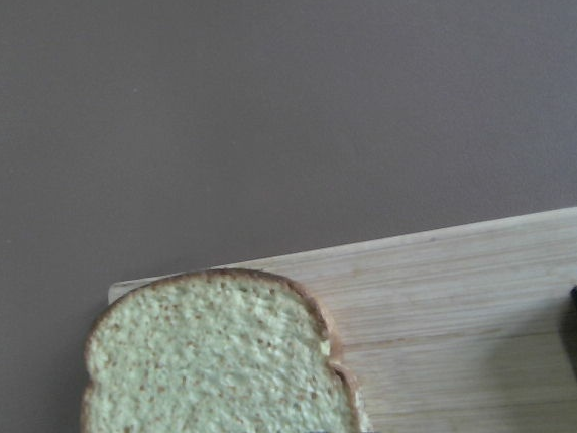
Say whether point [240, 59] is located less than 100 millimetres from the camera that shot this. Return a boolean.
False

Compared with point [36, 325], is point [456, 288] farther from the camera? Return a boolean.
False

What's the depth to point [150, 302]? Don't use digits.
One hundred sixty-six millimetres

